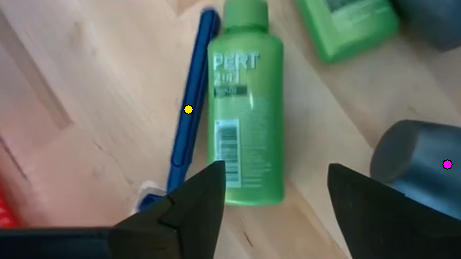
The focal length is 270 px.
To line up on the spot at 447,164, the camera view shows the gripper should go up.
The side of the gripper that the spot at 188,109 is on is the left.
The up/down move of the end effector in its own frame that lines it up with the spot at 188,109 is 16 mm up.
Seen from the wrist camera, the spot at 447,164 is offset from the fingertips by 60 mm right.
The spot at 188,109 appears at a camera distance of 141 mm.
